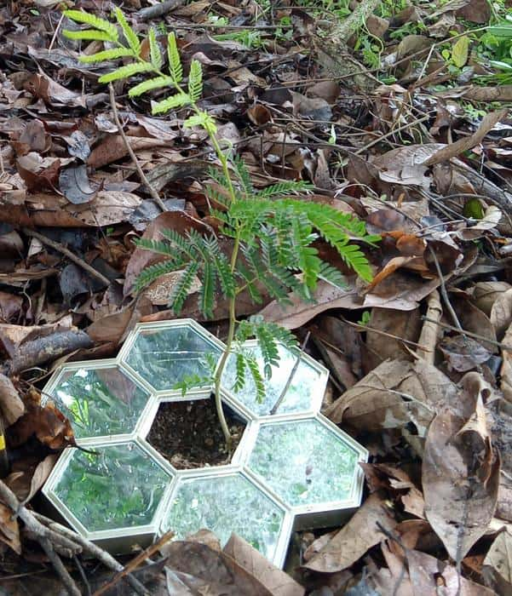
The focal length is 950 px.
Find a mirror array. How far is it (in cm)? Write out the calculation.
Position in the image: (204, 495)
Edge pixels: (48, 398), (359, 467)
Size in pixels = sqrt((359 - 48)**2 + (467 - 398)**2) = 319 px
True size ~ 25.3 cm
Distance = focal length * true size / size in pixels = 950 * 25.3 / 319 = 75.3 cm
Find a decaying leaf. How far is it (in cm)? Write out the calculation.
Position in the image: (459, 479)
Edge pixels: (459, 559), (476, 398)
Size in pixels = sqrt((476 - 459)**2 + (559 - 398)**2) = 162 px
True size ~ 12.5 cm
Distance = focal length * true size / size in pixels = 950 * 12.5 / 162 = 73.3 cm
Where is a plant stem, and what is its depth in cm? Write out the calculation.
Position in the image: (227, 346)
Edge pixels: (227, 446), (230, 180)
Size in pixels = sqrt((230 - 227)**2 + (446 - 180)**2) = 266 px
True size ~ 20.3 cm
Distance = focal length * true size / size in pixels = 950 * 20.3 / 266 = 72.5 cm
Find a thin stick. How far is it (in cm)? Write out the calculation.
Position in the image: (132, 152)
Edge pixels: (108, 86), (163, 210)
Size in pixels = sqrt((163 - 108)**2 + (210 - 86)**2) = 136 px
True size ~ 13.3 cm
Distance = focal length * true size / size in pixels = 950 * 13.3 / 136 = 92.9 cm
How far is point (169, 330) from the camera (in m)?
0.844
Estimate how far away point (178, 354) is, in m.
0.828
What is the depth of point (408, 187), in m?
1.011
